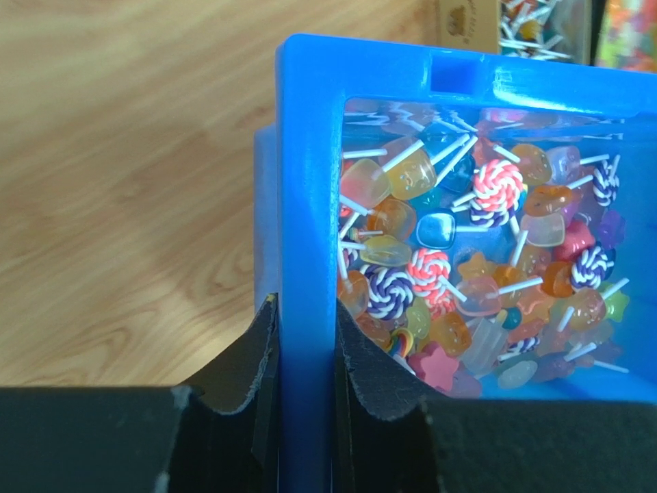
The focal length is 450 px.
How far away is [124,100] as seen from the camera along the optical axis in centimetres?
21.9

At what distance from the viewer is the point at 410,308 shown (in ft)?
0.702

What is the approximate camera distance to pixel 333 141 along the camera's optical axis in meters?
0.098

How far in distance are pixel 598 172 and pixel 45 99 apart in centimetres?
27.9

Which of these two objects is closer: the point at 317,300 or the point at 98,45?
the point at 317,300

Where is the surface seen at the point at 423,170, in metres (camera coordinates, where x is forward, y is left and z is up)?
(0.205, -0.043, 0.035)

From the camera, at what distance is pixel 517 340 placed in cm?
24.0

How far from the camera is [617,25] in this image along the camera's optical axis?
45.5 centimetres

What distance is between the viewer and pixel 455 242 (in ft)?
0.722

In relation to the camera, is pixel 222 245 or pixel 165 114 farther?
pixel 222 245

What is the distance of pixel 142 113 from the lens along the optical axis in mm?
224

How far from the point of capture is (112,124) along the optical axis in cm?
21.7

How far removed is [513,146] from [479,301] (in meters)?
0.079

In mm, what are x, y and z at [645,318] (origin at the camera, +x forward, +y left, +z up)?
(245, -171, -39)

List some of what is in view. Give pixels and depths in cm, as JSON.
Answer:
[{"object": "candies", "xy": [473, 267], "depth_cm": 22.6}]

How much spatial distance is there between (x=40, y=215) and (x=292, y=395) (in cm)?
17.1

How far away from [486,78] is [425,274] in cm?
11.8

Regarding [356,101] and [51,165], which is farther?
[51,165]
